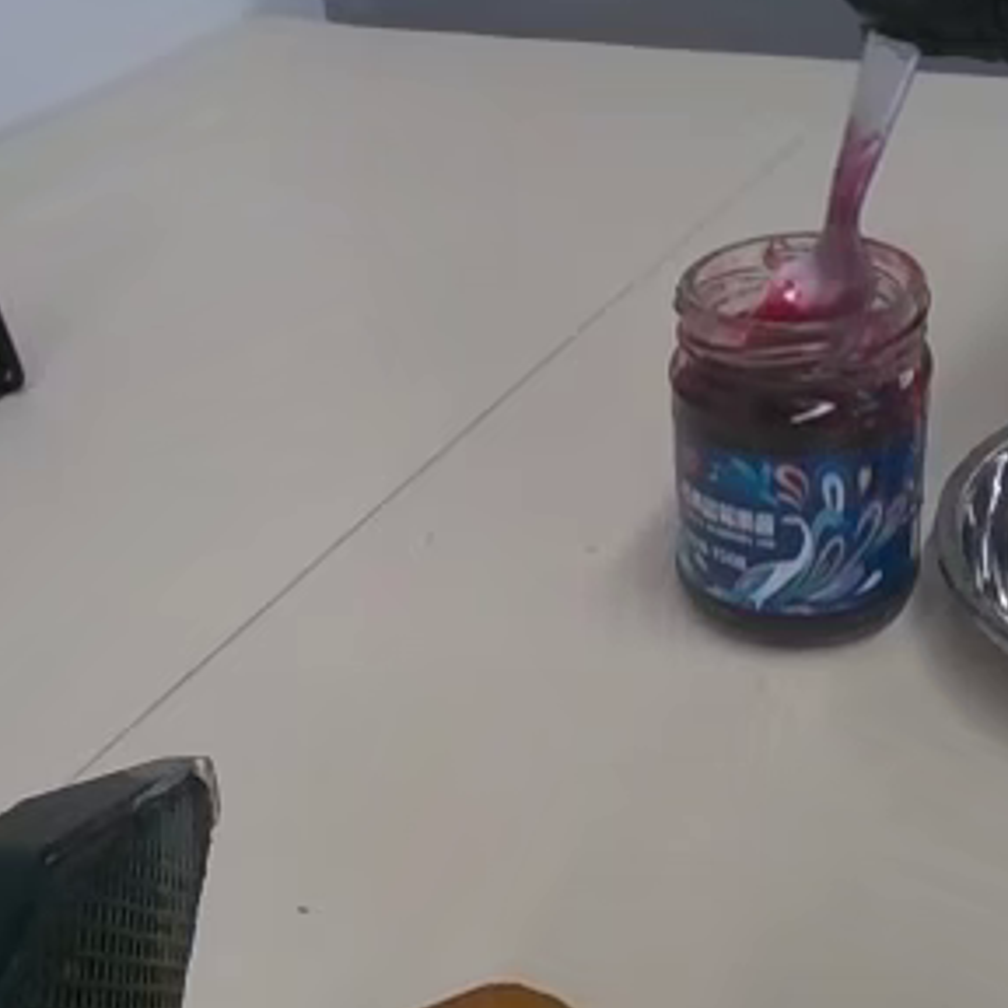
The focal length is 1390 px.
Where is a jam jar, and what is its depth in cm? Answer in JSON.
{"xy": [806, 477], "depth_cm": 28.5}
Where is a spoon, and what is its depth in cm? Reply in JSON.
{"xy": [862, 155], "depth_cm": 28.6}
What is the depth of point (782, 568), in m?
0.300
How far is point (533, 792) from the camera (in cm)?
29.5
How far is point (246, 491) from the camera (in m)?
0.404
